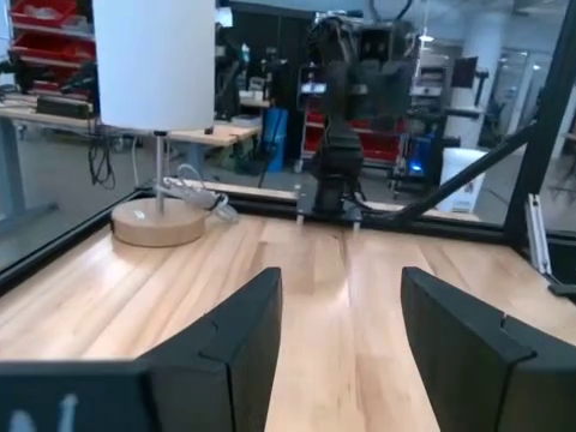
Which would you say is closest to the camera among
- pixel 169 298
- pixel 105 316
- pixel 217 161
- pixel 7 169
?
pixel 105 316

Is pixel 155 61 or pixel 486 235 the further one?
pixel 486 235

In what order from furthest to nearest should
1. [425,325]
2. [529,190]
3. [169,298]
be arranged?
[529,190], [169,298], [425,325]

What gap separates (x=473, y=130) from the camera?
4.103 metres

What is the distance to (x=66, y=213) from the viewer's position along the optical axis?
2866mm

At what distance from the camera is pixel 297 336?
419mm

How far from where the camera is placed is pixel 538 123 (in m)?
0.658

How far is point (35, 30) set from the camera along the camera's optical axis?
4.039m

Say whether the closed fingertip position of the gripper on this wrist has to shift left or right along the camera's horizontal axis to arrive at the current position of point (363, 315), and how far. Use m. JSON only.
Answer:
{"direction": "right", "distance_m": 0.075}

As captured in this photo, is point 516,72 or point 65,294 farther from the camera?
point 516,72

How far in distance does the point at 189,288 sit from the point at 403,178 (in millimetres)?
4131

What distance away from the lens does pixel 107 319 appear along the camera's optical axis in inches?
16.35

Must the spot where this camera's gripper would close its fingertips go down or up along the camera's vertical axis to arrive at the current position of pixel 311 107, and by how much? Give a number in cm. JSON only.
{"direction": "up", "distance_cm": 16.3}

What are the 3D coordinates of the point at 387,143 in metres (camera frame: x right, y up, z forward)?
(1.159, 0.846, 4.484)

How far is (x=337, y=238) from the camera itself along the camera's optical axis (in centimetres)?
68.9

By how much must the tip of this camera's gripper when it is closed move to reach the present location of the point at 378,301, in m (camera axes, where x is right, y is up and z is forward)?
(0.102, -0.092, 0.392)

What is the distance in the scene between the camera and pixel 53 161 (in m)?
3.967

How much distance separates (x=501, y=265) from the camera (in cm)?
64.6

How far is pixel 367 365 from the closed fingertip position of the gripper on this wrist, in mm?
311

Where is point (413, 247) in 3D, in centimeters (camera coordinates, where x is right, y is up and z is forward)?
(22.4, -5.7, 68.2)

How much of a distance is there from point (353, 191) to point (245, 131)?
4.916ft

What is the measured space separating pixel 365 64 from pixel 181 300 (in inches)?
14.21

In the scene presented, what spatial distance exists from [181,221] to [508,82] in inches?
198.17

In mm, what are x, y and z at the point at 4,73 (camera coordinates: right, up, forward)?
(-1858, 932, 2639)

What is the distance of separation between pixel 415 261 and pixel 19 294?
1.784 feet

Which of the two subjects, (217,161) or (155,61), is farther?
(217,161)

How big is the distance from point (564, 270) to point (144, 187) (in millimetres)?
839
